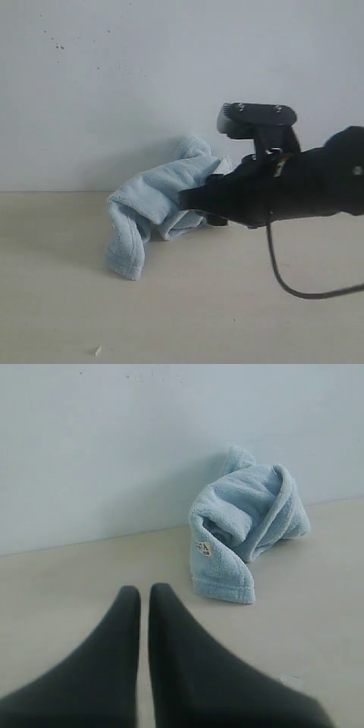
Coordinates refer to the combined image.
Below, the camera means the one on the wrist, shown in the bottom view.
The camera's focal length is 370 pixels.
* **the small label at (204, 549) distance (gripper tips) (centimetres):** 37.9
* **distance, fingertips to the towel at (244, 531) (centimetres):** 41.8
